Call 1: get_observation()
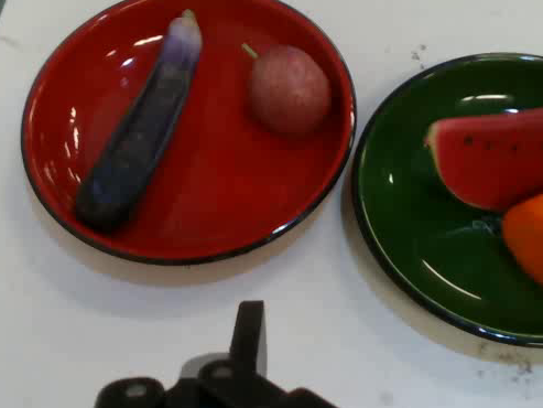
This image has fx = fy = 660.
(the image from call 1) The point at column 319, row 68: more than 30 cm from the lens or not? yes
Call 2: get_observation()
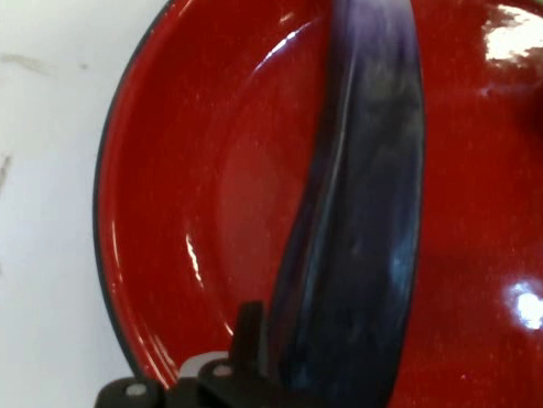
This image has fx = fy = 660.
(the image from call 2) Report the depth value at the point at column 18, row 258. around 27.5 cm
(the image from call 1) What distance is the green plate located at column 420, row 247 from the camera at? around 45.1 cm
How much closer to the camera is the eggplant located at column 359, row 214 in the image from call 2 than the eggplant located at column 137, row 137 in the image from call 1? 26.0 cm
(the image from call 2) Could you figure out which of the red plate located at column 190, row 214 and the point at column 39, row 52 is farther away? the point at column 39, row 52
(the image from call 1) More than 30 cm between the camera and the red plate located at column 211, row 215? yes
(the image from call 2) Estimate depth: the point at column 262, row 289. around 24.9 cm
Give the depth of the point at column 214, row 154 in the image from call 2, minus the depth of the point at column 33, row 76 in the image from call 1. -28.7 cm
